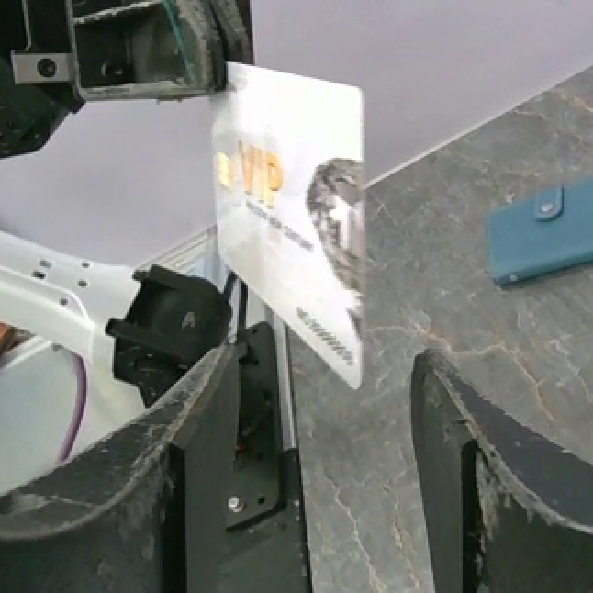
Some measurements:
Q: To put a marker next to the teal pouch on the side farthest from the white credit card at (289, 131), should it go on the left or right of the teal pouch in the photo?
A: right
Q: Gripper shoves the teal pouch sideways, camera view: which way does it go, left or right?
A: right
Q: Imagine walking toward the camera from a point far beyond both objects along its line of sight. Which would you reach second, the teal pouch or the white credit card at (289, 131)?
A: the white credit card
